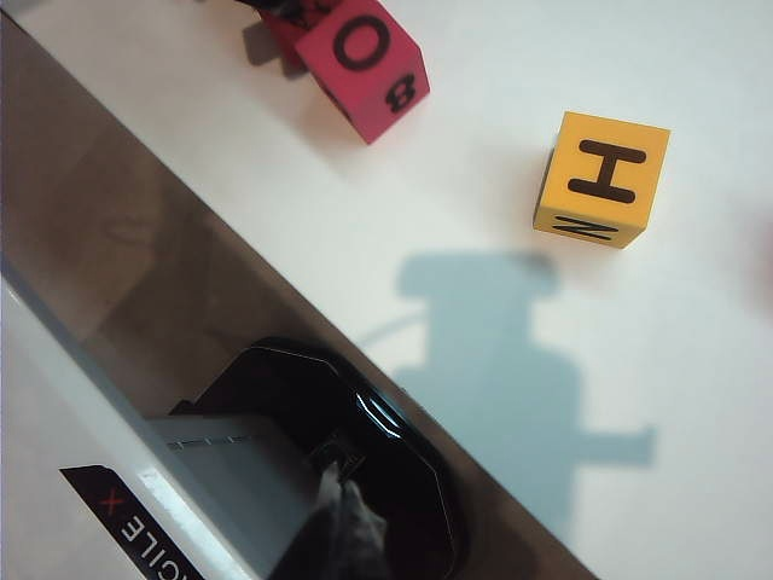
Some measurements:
Need to know: does aligning with the H-topped yellow block require a leftward move of the jaws? Write 1 for yes and 0 for no. -> 0
Would moving the gripper 0.3 meters in its pointing direction leave it still before the H-topped yellow block? Write 1 for yes and 0 for no. -> 0
